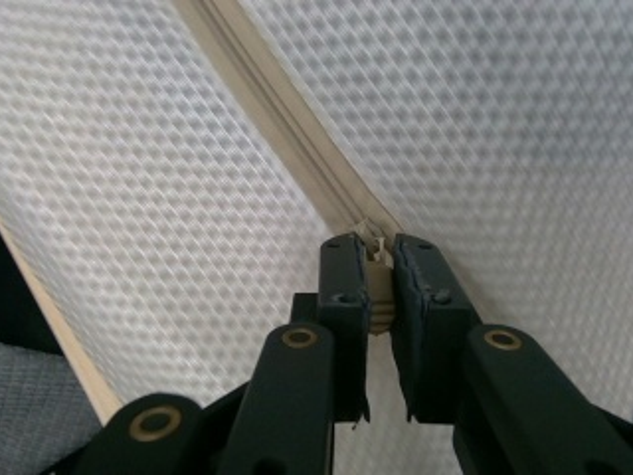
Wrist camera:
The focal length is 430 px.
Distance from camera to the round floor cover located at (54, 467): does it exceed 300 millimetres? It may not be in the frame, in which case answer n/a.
n/a

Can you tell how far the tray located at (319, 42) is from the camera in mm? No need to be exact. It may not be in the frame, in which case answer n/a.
n/a

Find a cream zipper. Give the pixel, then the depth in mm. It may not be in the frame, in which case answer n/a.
(289, 119), 121 millimetres

